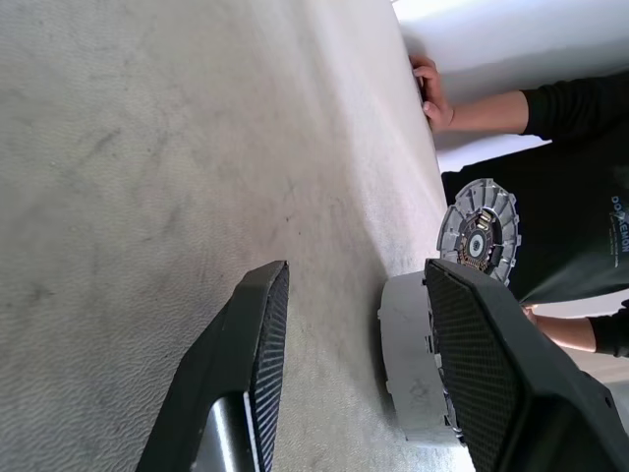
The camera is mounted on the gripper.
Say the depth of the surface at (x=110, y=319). 72 millimetres
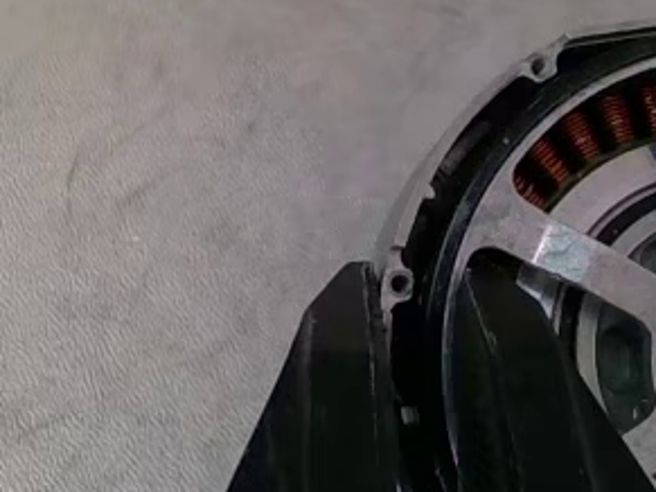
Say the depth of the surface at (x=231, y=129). 178 millimetres
